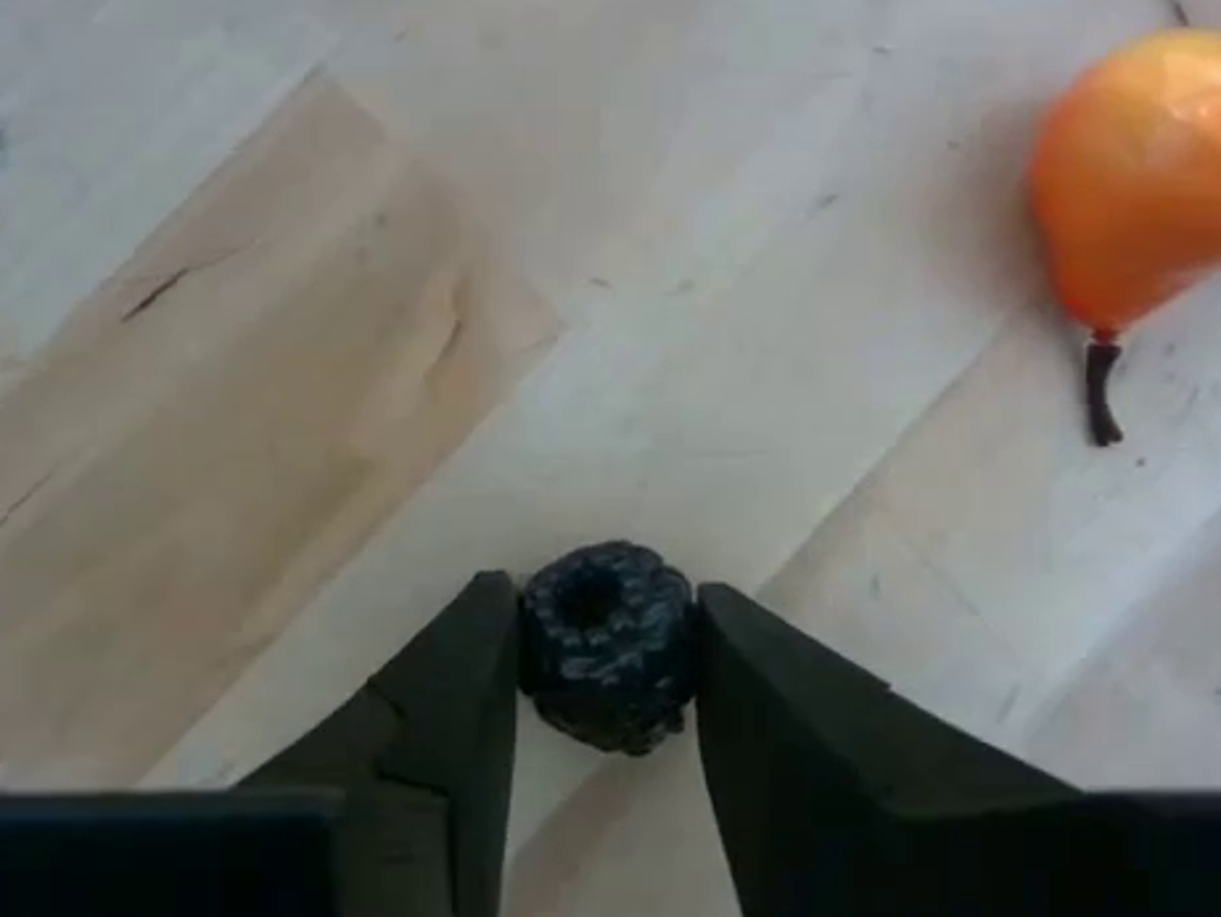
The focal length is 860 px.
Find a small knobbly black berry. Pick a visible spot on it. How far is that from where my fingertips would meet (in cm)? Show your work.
Where the fingertips would meet: pixel (602, 614), depth: about 11.0 cm
Small knobbly black berry: pixel (606, 643), depth: about 9.5 cm
Forward = object depth - fingertip depth = 9.5 - 11.0 = -1.5 cm
Right of the fingertips: about -0.1 cm
Down from the fingertips: about 0.1 cm
Distance = sqrt(forward^2 + right^2 + down^2) = sqrt((-1.5)^2 + (-0.1)^2 + 0.1^2) = 1.5 cm
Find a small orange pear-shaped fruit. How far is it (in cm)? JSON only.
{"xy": [1180, 157], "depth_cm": 9.2}
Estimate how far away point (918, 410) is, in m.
0.12
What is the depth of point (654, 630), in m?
0.10
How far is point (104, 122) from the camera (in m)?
0.10
